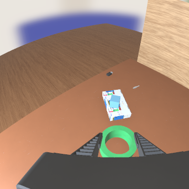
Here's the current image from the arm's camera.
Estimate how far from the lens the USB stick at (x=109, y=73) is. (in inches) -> Estimated at 24.6 in.
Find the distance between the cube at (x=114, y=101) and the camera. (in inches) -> Close to 16.5 in.
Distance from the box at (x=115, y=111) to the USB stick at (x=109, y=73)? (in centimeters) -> 25.9 cm or so.
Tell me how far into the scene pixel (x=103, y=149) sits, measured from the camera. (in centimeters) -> Around 30.6 cm.
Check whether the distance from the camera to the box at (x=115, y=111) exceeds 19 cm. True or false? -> True
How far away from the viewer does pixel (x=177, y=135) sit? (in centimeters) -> It's about 35.8 cm away.
